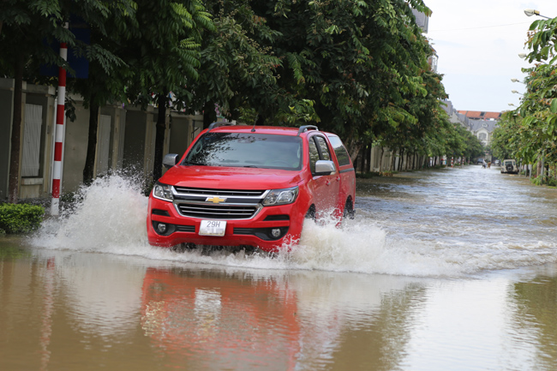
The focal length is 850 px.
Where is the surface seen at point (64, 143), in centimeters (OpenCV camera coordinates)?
(-534, -105, 2122)

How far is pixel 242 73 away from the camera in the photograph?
61.7ft

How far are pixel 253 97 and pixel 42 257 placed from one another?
1232 cm

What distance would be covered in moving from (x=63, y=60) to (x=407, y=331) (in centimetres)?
790

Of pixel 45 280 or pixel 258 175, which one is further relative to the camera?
pixel 258 175

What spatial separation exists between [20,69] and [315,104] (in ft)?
49.7

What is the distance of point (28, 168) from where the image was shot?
18.6 metres

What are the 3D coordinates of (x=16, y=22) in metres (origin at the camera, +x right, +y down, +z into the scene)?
(-3.63, -2.26, 11.77)

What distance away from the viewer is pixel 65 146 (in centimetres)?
2130

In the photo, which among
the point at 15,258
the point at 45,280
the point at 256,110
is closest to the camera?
the point at 45,280

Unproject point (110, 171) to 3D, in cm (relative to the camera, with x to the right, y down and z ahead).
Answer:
(-467, -38, 2356)

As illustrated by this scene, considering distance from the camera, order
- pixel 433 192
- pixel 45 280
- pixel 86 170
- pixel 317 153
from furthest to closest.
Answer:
pixel 433 192 > pixel 86 170 > pixel 317 153 > pixel 45 280

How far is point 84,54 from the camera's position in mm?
12852

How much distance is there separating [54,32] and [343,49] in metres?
13.4

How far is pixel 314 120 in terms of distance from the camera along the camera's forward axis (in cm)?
2627

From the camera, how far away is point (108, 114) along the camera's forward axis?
77.7 ft

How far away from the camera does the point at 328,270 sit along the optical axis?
981 centimetres

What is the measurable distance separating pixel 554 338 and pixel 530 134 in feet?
46.8

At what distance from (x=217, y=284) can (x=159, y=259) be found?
1.79 meters

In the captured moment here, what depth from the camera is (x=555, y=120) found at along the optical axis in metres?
13.1

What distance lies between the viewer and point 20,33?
12711 mm

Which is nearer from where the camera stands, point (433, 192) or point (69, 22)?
point (69, 22)

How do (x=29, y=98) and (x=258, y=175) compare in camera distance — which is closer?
(x=258, y=175)
